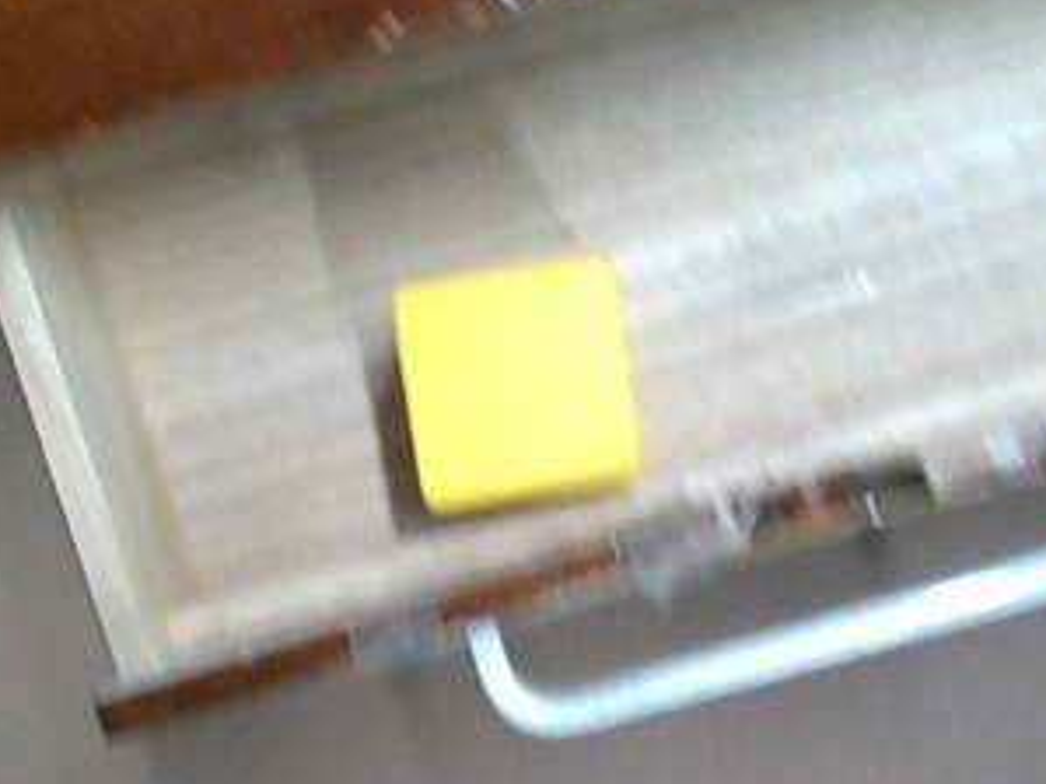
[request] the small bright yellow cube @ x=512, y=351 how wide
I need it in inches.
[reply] 1.9 inches
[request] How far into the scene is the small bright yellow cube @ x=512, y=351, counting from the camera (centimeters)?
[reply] 29.5 centimeters
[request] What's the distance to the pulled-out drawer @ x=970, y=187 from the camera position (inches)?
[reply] 13.3 inches
